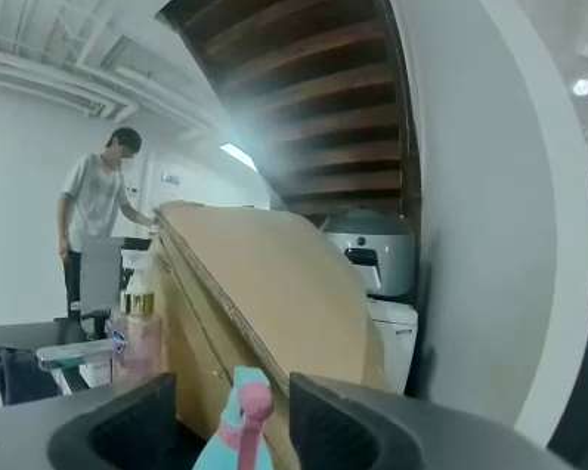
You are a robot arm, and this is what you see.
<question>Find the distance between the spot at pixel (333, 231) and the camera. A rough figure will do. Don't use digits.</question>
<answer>One hundred nineteen centimetres</answer>
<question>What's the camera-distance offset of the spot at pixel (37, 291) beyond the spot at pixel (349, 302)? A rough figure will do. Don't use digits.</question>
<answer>Sixty-nine centimetres</answer>
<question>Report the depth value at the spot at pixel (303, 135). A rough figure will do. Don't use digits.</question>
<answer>One hundred sixty-seven centimetres</answer>
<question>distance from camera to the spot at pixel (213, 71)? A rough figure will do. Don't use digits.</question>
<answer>One hundred forty centimetres</answer>
